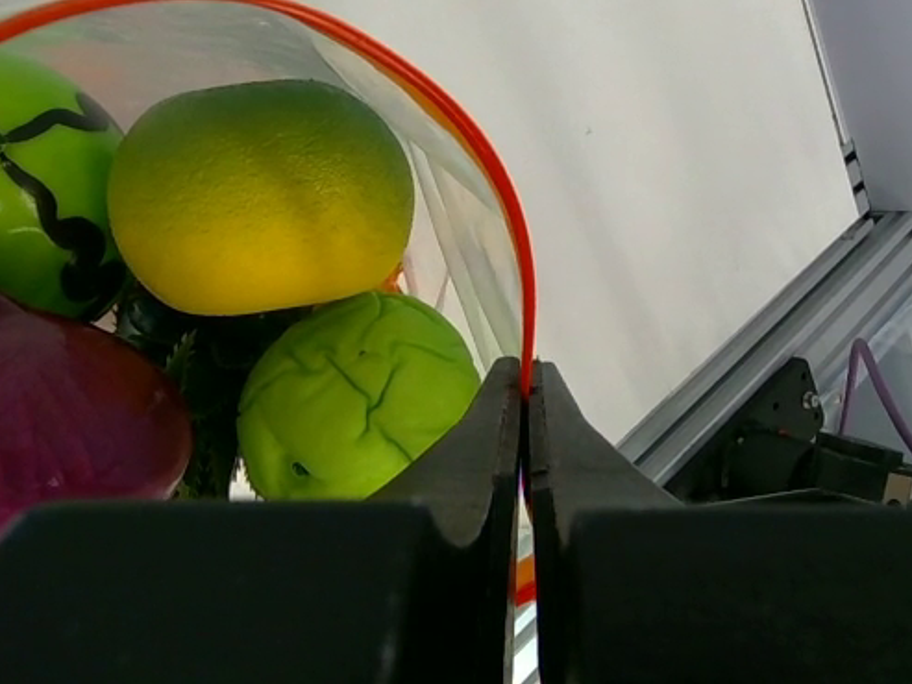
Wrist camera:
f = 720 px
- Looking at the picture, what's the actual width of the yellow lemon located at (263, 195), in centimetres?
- 7.3 centimetres
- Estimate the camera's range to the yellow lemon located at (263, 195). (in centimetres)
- 16.9 centimetres
